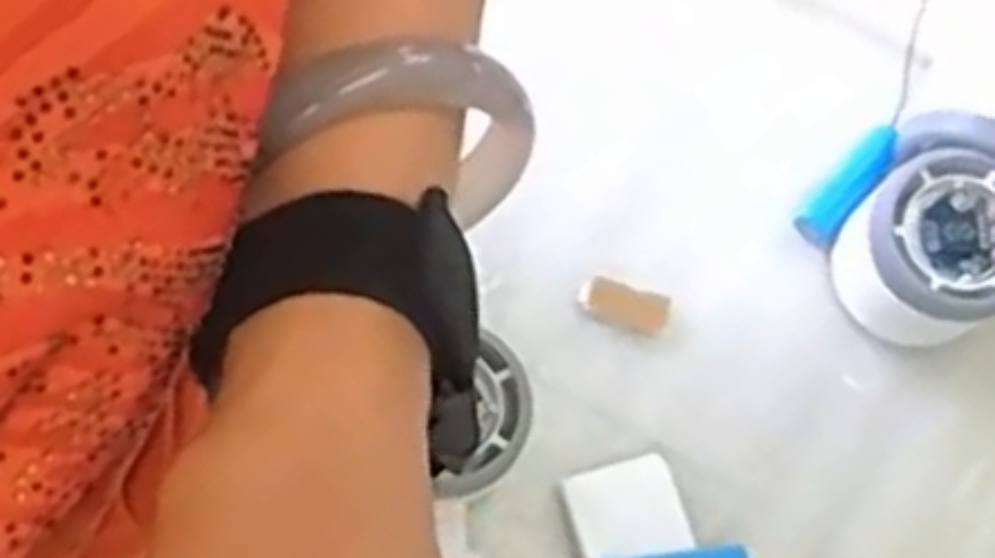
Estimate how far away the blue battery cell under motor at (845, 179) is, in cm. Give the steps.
Edge pixels: (892, 124), (803, 237)
Actual size ≈ 5.2 cm
Size in pixels = √((892 − 803)² + (237 − 124)²) = 144 px
Focal length ≈ 1430 px
Distance = focal length × actual size ÷ size in pixels = 1430 × 5.2 ÷ 144 = 51.6 cm
